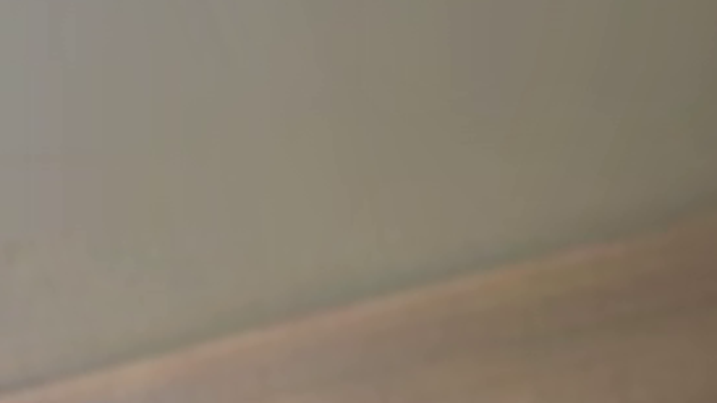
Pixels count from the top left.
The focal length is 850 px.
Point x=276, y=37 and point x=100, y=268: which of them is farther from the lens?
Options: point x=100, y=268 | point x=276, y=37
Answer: point x=100, y=268
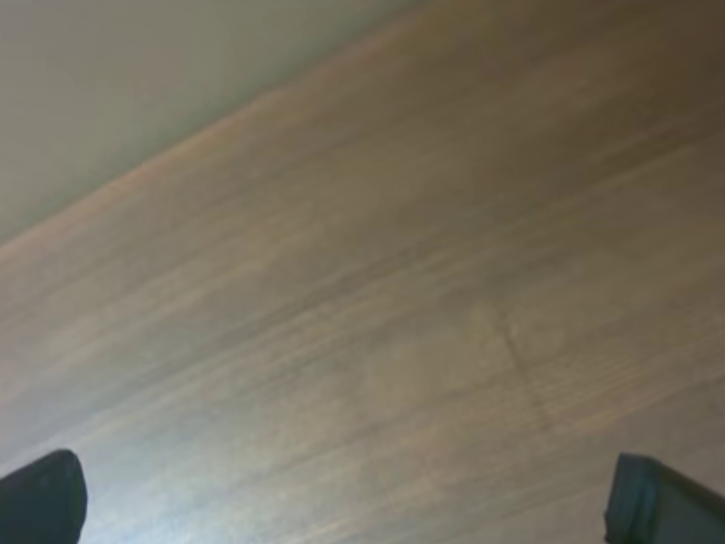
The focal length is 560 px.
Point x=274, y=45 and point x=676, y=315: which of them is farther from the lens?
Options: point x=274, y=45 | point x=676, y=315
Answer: point x=274, y=45
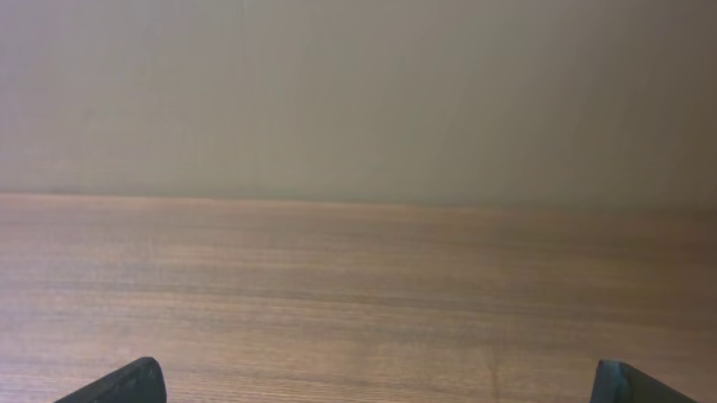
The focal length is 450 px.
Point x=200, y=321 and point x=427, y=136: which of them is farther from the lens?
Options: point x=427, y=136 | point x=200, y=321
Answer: point x=427, y=136
